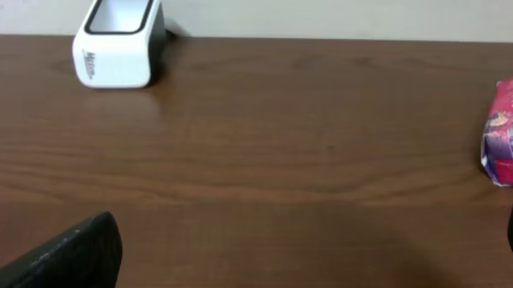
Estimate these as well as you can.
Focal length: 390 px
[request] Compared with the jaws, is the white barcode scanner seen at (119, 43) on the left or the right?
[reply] left
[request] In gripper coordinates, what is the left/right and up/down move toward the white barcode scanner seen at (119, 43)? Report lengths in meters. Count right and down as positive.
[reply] -0.212, 0.054
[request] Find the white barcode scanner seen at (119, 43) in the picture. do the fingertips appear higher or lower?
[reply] lower
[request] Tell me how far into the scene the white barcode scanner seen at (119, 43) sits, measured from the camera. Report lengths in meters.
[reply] 0.436
